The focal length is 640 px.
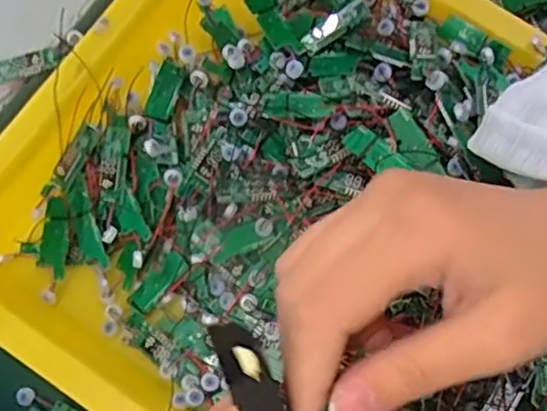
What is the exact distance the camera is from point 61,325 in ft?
1.011

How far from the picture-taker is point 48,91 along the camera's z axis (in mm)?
320

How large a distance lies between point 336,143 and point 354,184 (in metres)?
0.020

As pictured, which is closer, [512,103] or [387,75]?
[512,103]

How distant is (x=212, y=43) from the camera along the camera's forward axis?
0.348 meters

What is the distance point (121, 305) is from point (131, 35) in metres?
0.132

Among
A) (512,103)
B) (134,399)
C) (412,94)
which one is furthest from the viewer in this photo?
(412,94)

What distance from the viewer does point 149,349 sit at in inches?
11.78

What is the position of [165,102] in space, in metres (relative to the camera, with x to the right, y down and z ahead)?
(-0.052, -0.049, 0.334)

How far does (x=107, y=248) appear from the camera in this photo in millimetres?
314

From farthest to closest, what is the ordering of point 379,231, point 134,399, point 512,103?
point 134,399 > point 512,103 > point 379,231

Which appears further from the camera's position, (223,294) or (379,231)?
(223,294)

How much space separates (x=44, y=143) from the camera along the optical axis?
1.073ft

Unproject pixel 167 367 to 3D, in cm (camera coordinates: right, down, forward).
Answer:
(-4.8, 7.5, 29.5)

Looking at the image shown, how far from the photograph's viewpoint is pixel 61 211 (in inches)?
12.88

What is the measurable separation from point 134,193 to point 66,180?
0.117 feet

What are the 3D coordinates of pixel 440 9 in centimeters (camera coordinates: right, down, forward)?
(8.3, -9.5, 32.3)

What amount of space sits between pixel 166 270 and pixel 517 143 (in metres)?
0.170

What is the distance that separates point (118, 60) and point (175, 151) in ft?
0.170

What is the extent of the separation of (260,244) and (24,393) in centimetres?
13.3

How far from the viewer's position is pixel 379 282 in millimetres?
163

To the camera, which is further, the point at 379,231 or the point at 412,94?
the point at 412,94

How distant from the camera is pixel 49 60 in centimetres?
35.9
